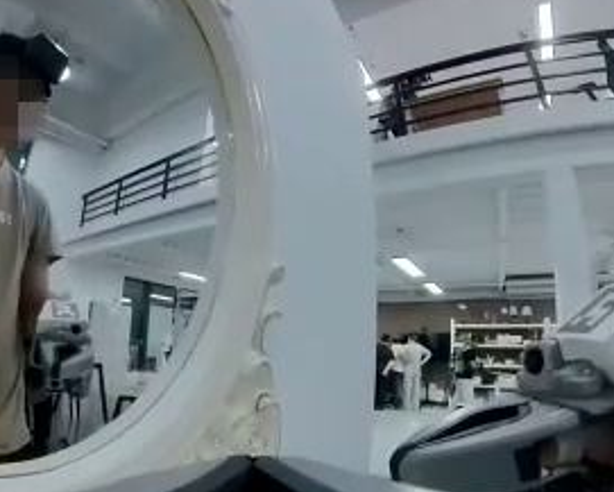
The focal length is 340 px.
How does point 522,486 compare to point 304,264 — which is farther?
point 304,264

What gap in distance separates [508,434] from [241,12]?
61.3 cm

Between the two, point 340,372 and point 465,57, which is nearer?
point 340,372

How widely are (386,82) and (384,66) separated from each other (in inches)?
20.26

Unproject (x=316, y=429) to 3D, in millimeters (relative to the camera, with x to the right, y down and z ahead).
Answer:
(25, 339, 580)

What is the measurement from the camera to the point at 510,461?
0.486 ft

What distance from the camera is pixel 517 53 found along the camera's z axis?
3026 mm

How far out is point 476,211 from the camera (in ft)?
11.880

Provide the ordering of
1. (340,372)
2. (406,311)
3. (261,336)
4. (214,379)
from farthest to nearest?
(406,311), (340,372), (261,336), (214,379)

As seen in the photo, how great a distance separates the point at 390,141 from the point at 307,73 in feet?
8.868

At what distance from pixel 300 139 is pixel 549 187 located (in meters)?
2.578

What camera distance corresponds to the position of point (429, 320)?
6524mm

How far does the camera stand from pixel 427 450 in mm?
165

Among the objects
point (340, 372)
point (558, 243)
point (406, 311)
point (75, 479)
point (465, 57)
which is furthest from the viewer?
point (406, 311)

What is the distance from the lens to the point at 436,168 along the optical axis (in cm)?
302.0

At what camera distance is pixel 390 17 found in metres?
4.084

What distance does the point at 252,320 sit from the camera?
40.8 centimetres

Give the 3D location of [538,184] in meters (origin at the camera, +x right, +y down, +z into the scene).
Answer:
(2.057, -0.577, 2.844)

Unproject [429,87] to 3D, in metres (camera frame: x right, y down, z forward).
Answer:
(1.309, -1.679, 3.492)

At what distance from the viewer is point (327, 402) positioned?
2.092 feet

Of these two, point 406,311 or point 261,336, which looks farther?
point 406,311

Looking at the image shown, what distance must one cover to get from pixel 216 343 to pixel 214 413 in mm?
79

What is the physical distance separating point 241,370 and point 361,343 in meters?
0.540
